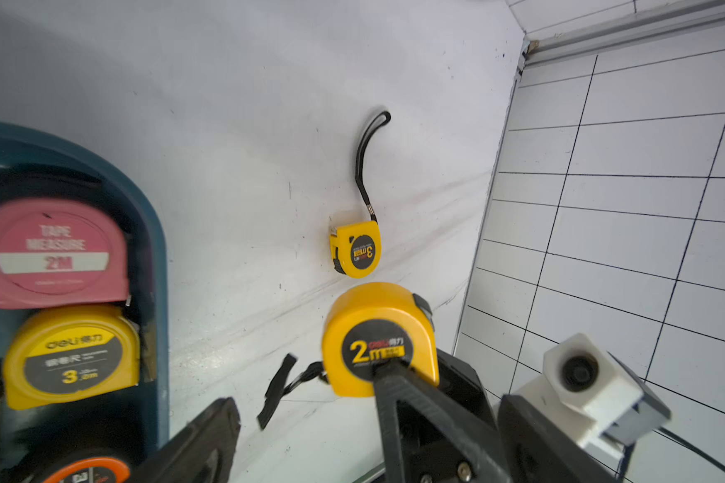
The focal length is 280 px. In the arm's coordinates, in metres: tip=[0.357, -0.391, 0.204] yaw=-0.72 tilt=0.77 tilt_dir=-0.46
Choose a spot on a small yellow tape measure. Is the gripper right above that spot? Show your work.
Small yellow tape measure: pixel (356, 253)
Spot straight below the gripper: (201, 267)
Error right in the image: about 0.137 m
Error up in the image: about -0.013 m (as if seen from straight overhead; perspective puts the point's pixel above the landing spot)
Image right, in the arm's axes = (cos(yaw), sin(yaw)) = (cos(-0.72), sin(-0.72)) = (0.752, -0.659)
Image up, in the arm's axes = (-sin(yaw), cos(yaw)) = (0.659, 0.752)
Move = error right * image right + error up * image up = 0.137 * (0.752, -0.659) + (-0.013) * (0.659, 0.752) = (0.094, -0.100) m
Target = tip + move = (0.357, -0.391) + (0.094, -0.100) = (0.451, -0.491) m
Distance to move = sqrt(0.094^2 + (-0.100)^2) = 0.137 m
Lined up (within 0.02 m)? 0.137 >= 0.02, so no
